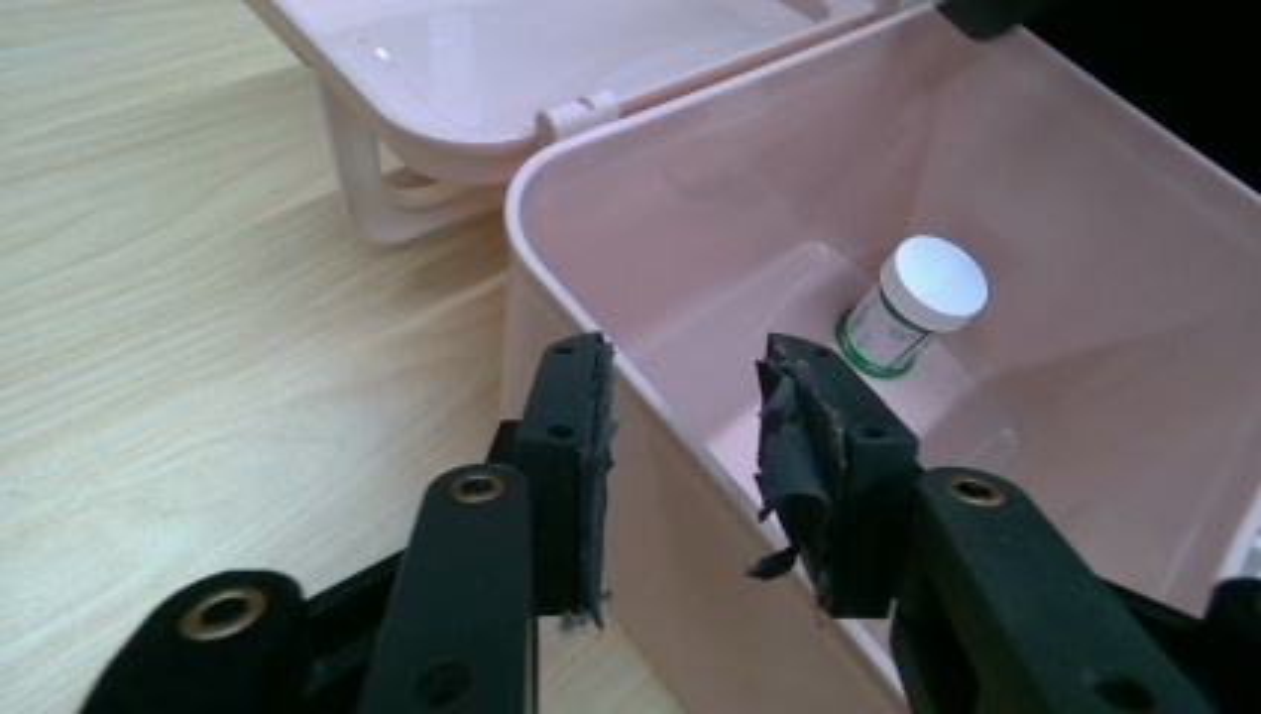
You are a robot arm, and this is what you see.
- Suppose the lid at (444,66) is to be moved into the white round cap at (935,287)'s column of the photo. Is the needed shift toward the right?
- yes
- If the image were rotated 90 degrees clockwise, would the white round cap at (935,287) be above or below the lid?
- below
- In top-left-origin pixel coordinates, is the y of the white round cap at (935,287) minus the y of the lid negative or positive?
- positive
